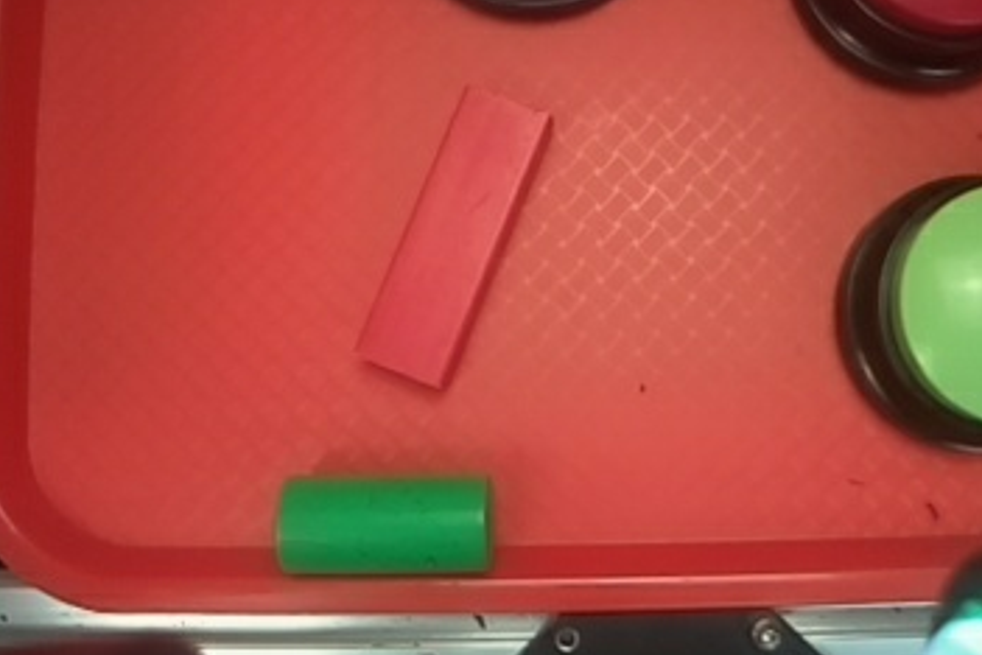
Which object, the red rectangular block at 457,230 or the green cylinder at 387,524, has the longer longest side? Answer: The red rectangular block
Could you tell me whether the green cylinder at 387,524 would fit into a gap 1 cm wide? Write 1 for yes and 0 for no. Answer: 0
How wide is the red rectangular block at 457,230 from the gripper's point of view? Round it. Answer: 3 cm
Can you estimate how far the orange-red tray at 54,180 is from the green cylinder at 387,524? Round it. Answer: 16 cm
